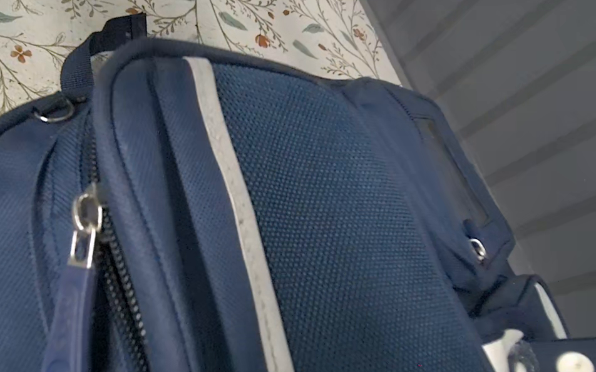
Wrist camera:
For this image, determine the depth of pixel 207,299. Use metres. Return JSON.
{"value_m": 0.10}
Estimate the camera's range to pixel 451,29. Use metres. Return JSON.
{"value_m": 0.54}
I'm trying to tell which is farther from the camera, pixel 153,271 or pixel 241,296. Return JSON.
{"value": "pixel 241,296"}
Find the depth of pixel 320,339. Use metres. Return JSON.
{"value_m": 0.13}
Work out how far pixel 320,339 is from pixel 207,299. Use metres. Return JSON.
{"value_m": 0.04}
